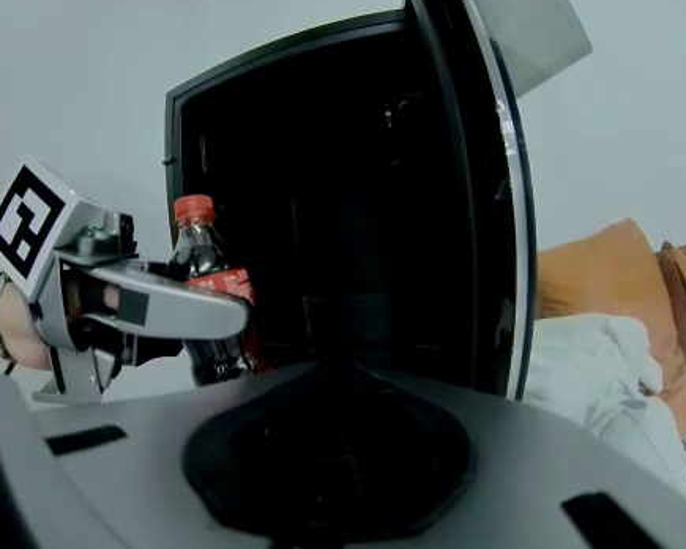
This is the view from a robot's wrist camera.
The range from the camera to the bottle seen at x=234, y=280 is 6in.
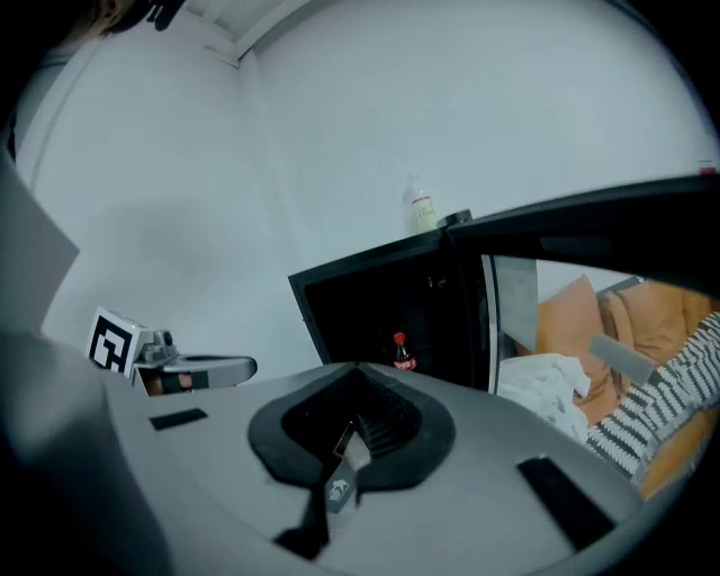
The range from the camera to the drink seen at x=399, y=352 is 16in.
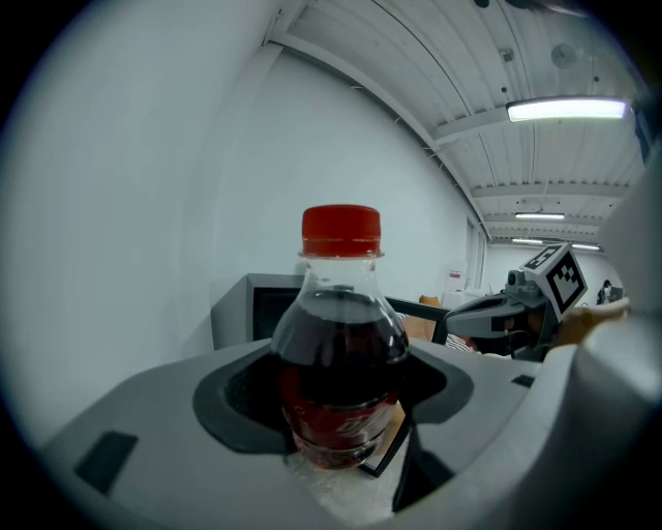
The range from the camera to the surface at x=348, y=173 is 42in.
